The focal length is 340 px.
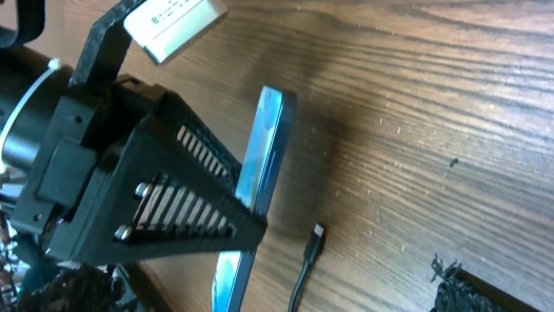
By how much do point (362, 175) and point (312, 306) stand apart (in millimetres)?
112

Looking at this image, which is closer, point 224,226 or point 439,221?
point 224,226

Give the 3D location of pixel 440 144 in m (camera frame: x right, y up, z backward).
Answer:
(0.088, 0.006, -0.182)

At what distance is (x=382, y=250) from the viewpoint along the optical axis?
211mm

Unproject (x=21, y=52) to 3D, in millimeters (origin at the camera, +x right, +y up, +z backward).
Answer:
(-119, 48, -158)

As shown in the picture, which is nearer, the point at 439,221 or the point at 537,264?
the point at 537,264

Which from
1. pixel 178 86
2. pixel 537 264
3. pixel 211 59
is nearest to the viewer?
pixel 537 264

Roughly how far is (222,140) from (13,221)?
0.202 m

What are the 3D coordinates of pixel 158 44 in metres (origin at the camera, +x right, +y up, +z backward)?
(-0.051, 0.048, -0.147)

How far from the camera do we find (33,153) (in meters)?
0.151

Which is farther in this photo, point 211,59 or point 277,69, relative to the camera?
point 211,59

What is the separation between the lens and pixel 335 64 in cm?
22.8

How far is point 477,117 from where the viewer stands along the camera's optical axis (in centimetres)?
16.9

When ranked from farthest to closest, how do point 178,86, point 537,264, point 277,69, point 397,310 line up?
point 178,86
point 277,69
point 397,310
point 537,264

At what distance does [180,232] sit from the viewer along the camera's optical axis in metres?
0.154

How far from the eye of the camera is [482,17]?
0.165 m

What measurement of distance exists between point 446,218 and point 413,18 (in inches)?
4.37

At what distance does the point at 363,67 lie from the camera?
0.698ft

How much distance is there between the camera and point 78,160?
0.442 feet

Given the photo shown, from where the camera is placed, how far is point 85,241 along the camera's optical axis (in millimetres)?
132

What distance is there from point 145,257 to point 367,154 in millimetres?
139

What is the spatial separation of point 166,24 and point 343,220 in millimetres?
160

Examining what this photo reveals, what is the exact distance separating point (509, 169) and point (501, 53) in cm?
5.5
